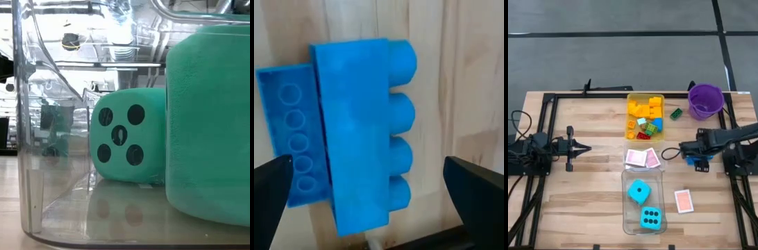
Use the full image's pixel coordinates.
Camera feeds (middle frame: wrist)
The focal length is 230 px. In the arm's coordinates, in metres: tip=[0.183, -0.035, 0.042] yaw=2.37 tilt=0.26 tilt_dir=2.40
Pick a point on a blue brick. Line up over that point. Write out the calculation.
Blue brick: at (359, 132)
Going straight down, the gripper lands at: (356, 143)
Error right in the picture: about 0.002 m
Error up in the picture: about 0.007 m
Picture right, in the arm's axes = (cos(yaw), sin(yaw)) = (cos(2.37), sin(2.37)) = (-0.717, 0.697)
Picture up, in the arm's axes = (-sin(yaw), cos(yaw)) = (-0.697, -0.717)
Move = error right * picture right + error up * picture up = 0.002 * (-0.717, 0.697) + 0.007 * (-0.697, -0.717) = (-0.006, -0.004) m
New position = tip + move = (0.183, -0.035) + (-0.006, -0.004) = (0.177, -0.039) m
Distance to move = sqrt((-0.006)^2 + (-0.004)^2) = 0.007 m
Lined up before the move (within 0.02 m)? 0.007 < 0.02, so yes
